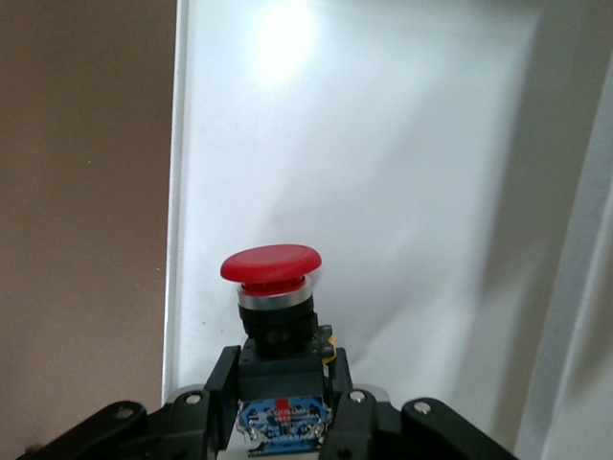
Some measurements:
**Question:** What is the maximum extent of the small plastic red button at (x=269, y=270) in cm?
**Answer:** 3.8

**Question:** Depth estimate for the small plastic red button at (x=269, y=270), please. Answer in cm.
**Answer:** 13.7

